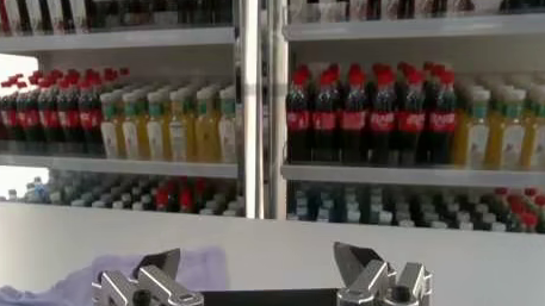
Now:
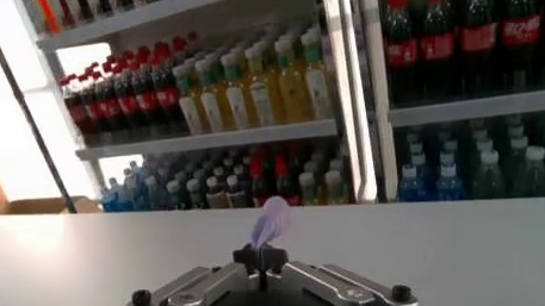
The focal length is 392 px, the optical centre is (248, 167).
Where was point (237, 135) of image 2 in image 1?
[150, 165]
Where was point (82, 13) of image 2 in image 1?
[21, 26]
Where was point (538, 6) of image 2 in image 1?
[393, 106]
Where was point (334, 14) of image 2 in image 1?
[250, 82]
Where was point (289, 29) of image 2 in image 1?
[211, 83]
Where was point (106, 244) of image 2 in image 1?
[18, 228]
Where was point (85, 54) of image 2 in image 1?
[6, 62]
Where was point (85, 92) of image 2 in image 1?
[5, 98]
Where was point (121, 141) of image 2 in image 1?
[31, 152]
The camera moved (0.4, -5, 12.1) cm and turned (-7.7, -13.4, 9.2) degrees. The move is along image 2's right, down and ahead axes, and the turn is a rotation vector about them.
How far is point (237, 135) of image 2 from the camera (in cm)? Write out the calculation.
In image 1: (150, 165)
Lens distortion: small
Corrected for the turn = (150, 165) rotated by (7.7, 13.4, -9.2) degrees = (240, 121)
Parallax in y = 121 - 135 = -14 px
Pixels from centre = 121 - 167 = -46 px
Depth = (focal length · move down - pixels from centre · move ahead) / parallax = (392 · (-5) - (-46) · 12.1) / (-14) = (-1960 - (-556.6)) / (-14) = -1403.4 / (-14) = 100.2 cm
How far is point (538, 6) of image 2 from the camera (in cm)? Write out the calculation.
In image 1: (393, 106)
Lens distortion: small
Corrected for the turn = (393, 106) rotated by (7.7, 13.4, -9.2) degrees = (498, 4)
Parallax in x = 498 - 538 = -40 px
Pixels from centre = 498 - 248 = 250 px
Depth = (focal length · move right - pixels from centre · move ahead) / parallax = (392 · 0.4 - 250 · 12.1) / (-40) = (156.8 - 3025) / (-40) = -2868.2 / (-40) = 71.7 cm
